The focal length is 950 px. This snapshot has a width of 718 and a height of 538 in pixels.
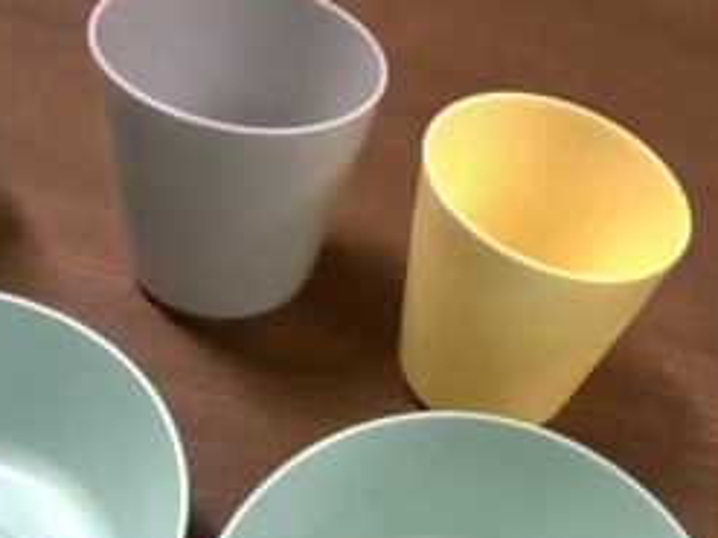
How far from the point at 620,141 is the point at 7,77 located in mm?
229

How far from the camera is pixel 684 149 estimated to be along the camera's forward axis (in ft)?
1.403

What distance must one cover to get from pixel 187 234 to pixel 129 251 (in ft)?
0.174

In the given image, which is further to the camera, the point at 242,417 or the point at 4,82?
the point at 4,82

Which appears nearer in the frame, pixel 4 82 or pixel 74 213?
pixel 74 213

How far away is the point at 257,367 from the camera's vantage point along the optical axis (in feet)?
0.977

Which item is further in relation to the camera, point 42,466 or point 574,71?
point 574,71

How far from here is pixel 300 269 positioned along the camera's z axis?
0.305m

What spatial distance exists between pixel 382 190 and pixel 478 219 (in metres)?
0.080

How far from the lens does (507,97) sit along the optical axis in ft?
0.895

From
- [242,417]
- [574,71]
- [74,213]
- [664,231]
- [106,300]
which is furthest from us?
[574,71]

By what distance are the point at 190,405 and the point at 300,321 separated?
1.83 inches

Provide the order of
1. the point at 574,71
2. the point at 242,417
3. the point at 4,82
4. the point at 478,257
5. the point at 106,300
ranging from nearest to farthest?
the point at 478,257, the point at 242,417, the point at 106,300, the point at 4,82, the point at 574,71

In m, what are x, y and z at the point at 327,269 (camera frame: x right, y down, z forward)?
(-0.009, 0.000, 0.334)

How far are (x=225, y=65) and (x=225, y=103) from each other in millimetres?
13

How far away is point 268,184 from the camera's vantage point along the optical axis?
25.9cm

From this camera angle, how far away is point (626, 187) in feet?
0.897

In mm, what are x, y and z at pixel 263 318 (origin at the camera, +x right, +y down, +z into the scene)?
(-29, 16, 313)

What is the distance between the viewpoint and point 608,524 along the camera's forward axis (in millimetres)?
233

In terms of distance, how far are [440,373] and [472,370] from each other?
0.013 meters

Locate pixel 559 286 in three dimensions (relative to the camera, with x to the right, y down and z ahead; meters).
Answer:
(0.049, 0.004, 0.228)

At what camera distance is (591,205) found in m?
0.285

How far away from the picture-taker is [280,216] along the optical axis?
273mm
